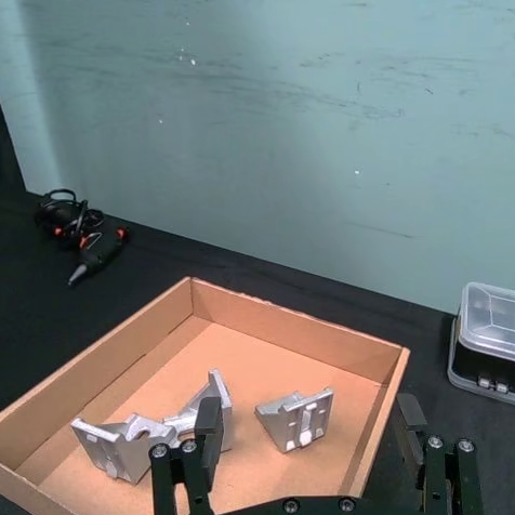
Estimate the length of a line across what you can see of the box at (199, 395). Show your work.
Physical size ≈ 24.6 cm
Edge pixels: (2, 411), (399, 380)
Size in pixels = √((399 − 2)² + (411 − 380)²) = 398 px
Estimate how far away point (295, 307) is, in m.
0.421
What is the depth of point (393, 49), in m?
0.590
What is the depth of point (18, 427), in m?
0.251
